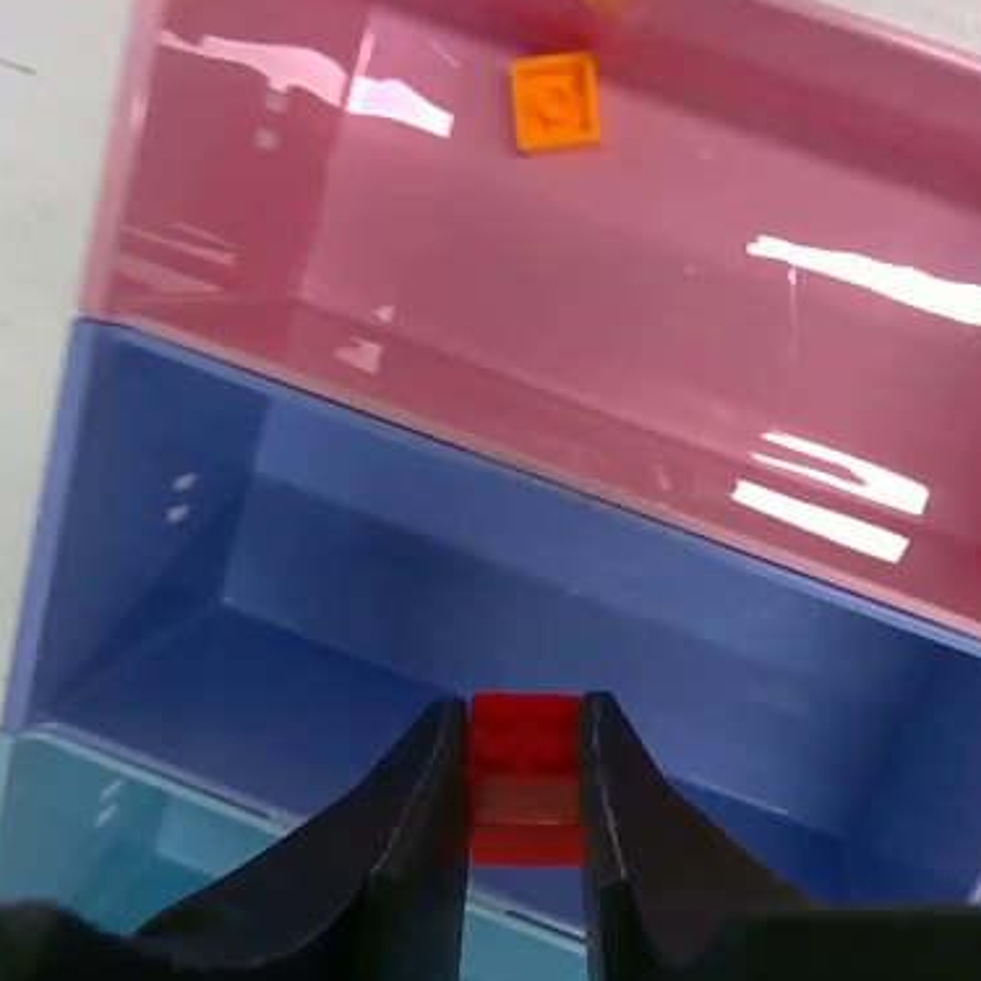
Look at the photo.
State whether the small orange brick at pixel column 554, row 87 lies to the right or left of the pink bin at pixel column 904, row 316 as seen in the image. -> left
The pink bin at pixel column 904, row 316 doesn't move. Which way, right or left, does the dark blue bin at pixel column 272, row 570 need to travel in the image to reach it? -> right
